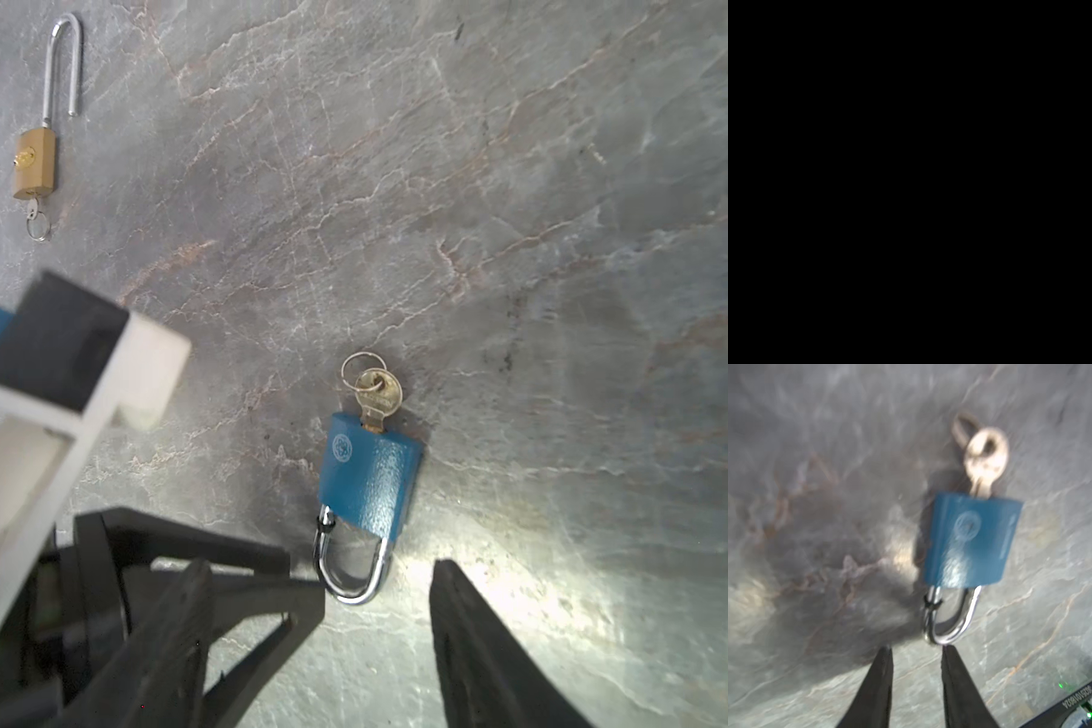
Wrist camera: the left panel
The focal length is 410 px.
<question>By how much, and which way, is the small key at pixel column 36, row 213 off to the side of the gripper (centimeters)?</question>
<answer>I'd say 24.1 cm left.</answer>
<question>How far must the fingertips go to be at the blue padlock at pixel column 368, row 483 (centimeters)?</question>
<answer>That's about 6.2 cm.</answer>
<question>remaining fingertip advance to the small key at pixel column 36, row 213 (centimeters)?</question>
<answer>Something like 30.3 cm.</answer>
